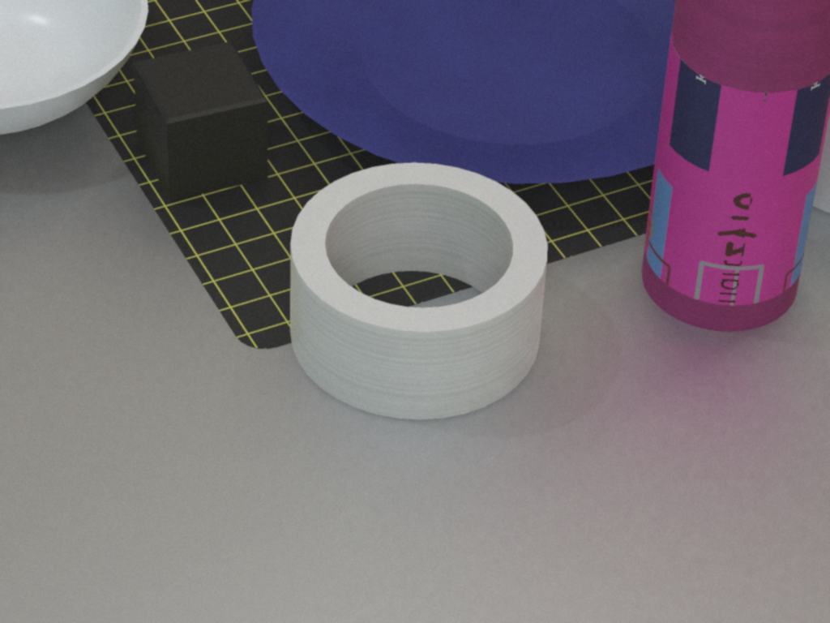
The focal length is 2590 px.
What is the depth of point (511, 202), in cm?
106.5
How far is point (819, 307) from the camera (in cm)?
109.6
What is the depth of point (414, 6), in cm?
123.8
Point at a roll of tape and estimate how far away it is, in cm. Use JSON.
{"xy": [408, 341], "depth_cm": 101.0}
